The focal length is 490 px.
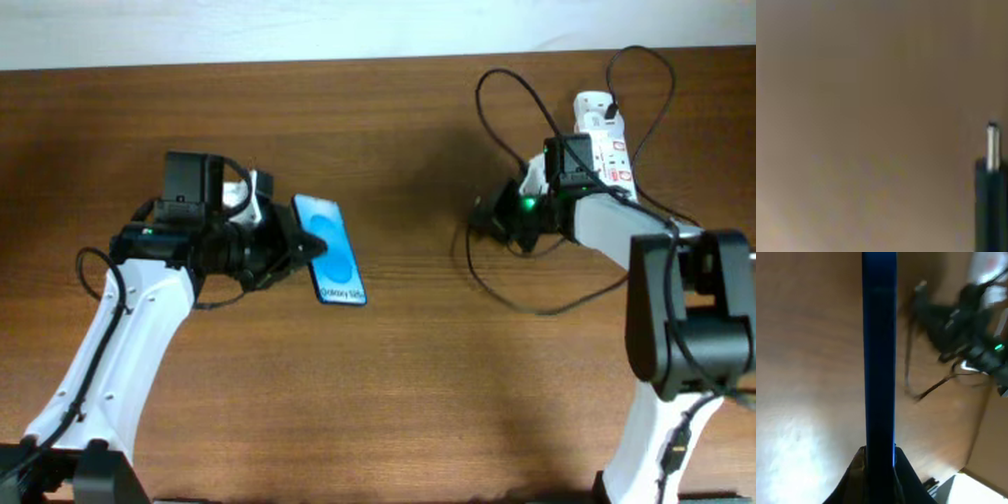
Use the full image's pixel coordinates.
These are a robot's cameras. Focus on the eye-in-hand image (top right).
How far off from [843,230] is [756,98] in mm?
63

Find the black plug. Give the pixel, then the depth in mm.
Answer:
(992, 204), 85 mm

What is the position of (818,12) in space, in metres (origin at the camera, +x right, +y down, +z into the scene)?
(-0.015, -0.029, 0.134)

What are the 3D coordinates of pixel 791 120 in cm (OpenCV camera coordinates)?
(-2.9, -0.2, 17.8)

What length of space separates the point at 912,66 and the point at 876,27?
0.014 m

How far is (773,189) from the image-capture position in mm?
227

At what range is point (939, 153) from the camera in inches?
4.25

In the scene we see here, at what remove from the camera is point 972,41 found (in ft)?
0.284

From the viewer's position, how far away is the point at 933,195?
0.380ft

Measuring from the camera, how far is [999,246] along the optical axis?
0.085 m

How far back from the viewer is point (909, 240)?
5.30 inches

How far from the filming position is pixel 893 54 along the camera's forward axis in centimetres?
11.0

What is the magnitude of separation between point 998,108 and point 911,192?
0.045 meters

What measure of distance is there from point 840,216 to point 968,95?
9.2cm

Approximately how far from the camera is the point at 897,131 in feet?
0.393
